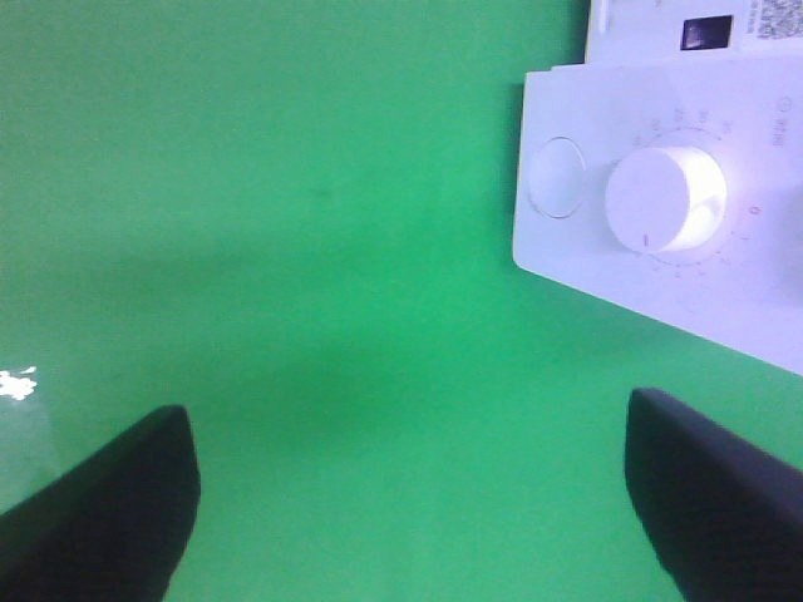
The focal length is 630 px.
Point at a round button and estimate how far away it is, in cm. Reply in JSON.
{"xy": [556, 179], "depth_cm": 26.9}
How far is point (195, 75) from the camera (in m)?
0.24
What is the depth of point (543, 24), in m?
0.30
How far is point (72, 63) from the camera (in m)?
0.22
